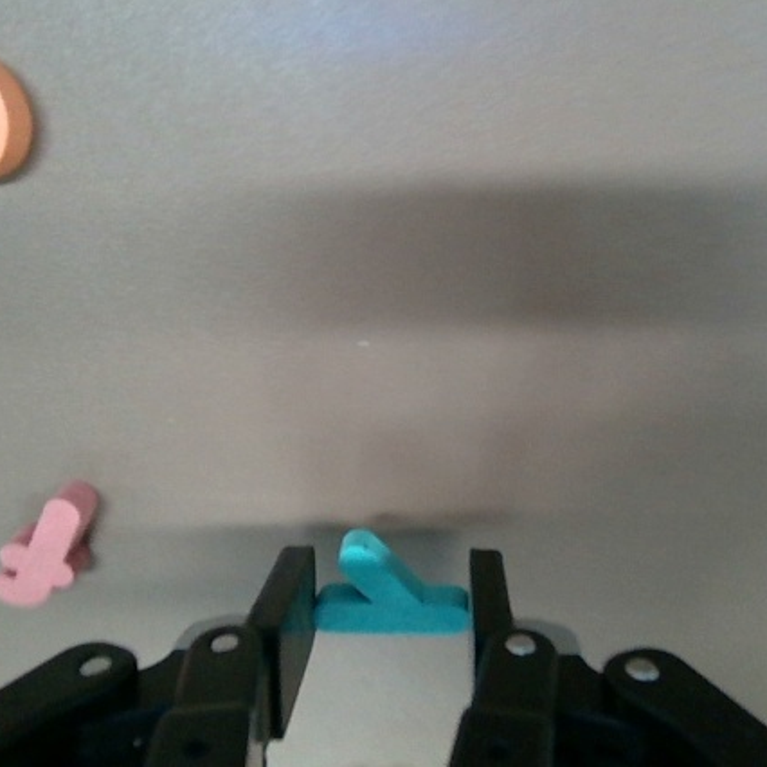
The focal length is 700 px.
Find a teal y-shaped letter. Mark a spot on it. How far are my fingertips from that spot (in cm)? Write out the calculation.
Where the fingertips would meet: pixel (394, 591), depth ~ 16.4 cm
Teal y-shaped letter: pixel (400, 600), depth ~ 15.0 cm
Forward = object depth - fingertip depth = 15.0 - 16.4 = -1.4 cm
Right of the fingertips ~ 0.2 cm
Down from the fingertips ~ -0.3 cm
Total distance = sqrt(forward**2 + right**2 + down**2) = sqrt((-1.4)**2 + 0.2**2 + (-0.3)**2) = 1.4 cm
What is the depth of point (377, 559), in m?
0.148
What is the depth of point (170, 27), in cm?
13.5
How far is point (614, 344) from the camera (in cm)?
15.4
